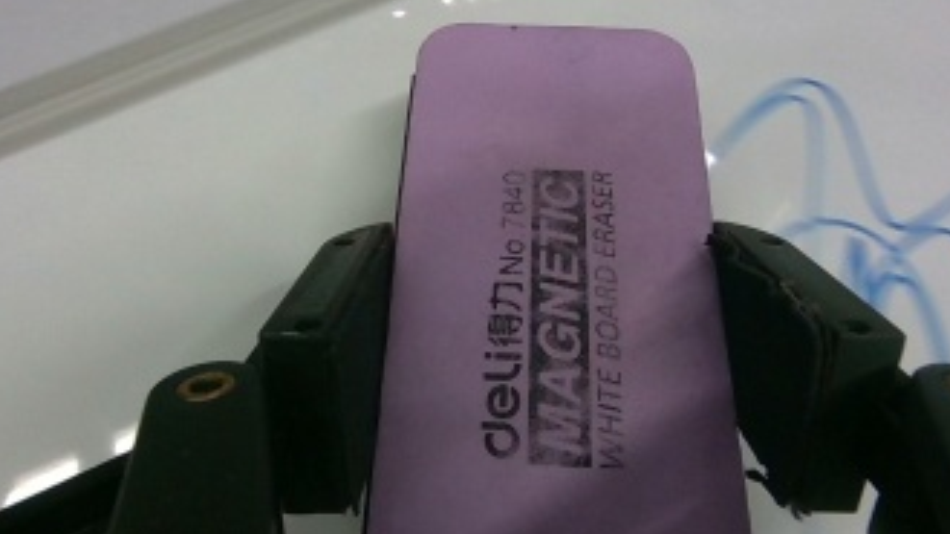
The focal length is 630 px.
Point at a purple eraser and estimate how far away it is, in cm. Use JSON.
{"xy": [561, 486], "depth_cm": 7.8}
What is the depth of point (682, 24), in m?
0.155
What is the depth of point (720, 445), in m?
0.080
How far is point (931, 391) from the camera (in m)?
0.062
